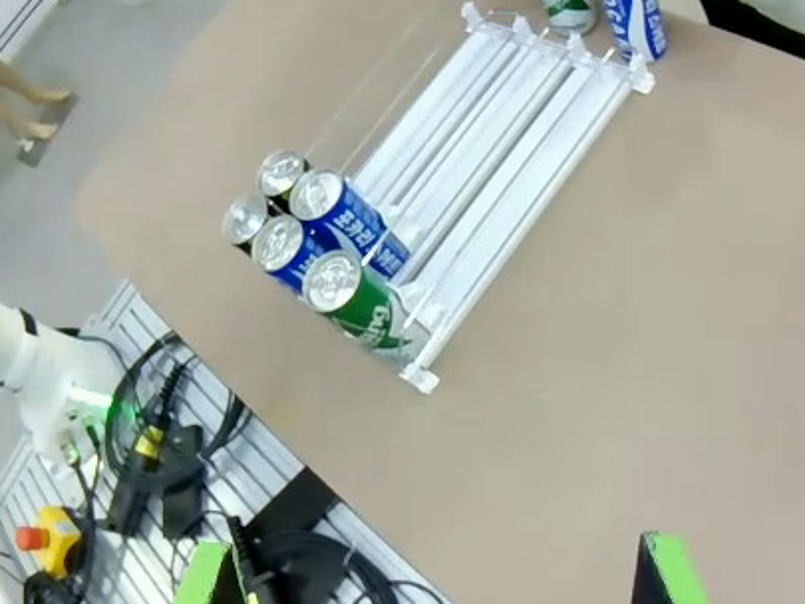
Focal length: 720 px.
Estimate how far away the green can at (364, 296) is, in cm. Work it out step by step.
Actual size ≈ 4.8 cm
Edge pixels: (340, 324), (381, 278)
Size in the image = √((381 - 340)² + (324 - 278)²) = 62 px
Depth = focal length × actual size / size in the image = 720 × 4.8 / 62 = 55.7 cm
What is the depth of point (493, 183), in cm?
69.7
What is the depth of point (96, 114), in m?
2.858
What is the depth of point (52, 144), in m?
2.956
